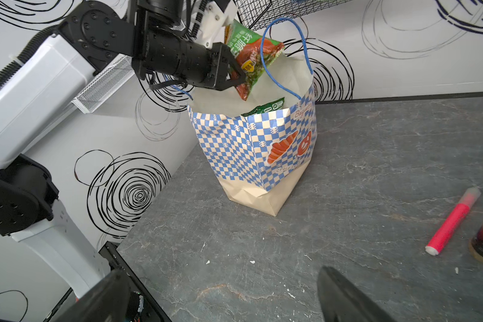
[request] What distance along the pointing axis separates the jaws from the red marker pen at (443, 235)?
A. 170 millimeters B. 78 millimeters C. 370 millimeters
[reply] A. 170 millimeters
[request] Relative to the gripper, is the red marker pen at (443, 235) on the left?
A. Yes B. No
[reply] B. No
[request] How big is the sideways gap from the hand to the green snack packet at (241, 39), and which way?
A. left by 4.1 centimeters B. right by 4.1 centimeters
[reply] B. right by 4.1 centimeters
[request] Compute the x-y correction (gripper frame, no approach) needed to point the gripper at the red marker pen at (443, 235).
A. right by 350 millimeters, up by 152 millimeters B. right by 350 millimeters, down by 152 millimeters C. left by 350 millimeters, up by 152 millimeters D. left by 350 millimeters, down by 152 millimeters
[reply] B. right by 350 millimeters, down by 152 millimeters
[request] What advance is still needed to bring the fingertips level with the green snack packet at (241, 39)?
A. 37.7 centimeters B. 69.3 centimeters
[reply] A. 37.7 centimeters
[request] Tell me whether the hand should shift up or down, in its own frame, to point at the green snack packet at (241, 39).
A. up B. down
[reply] A. up
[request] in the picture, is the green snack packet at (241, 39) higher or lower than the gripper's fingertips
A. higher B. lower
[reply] A. higher
